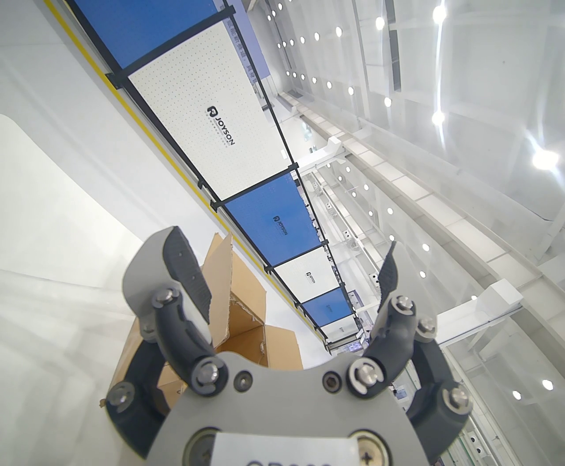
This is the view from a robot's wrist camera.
**Question:** quick q: the point at <514, 252> under 4.1 meters from the cam? Reply YES or NO.
**Answer:** NO

**Question:** From the camera, how far is the point at <320, 334>, in m?
**Answer:** 5.58 meters

**Question:** Between the point at <85, 17> and the point at <481, 319>, what's the distance, in m?
**Answer:** 9.06 meters

**Question:** At what distance from the camera does the point at <85, 17> appear, in m?
**Answer:** 1.42 meters

**Question:** Please tell me the depth of the point at <484, 81> as seen from the camera. In m, please.
**Answer:** 4.69 meters

**Question:** In this image, which is closer: the point at <435, 75> or the point at <167, 174>?
**Answer:** The point at <167, 174>

